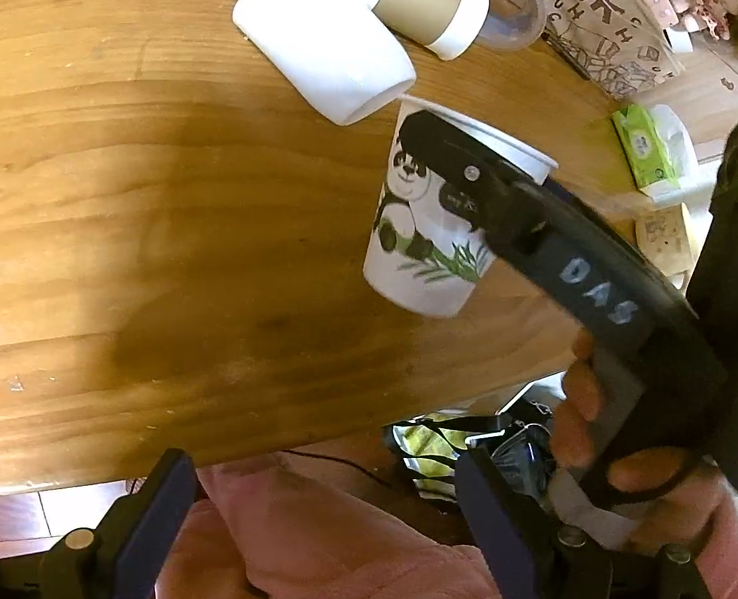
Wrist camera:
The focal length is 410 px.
deeper object, the spot at pixel (144,51) vs the wooden table at (55,224) = The spot at pixel (144,51).
estimated depth of the spot at pixel (122,237) = 14.8 cm.
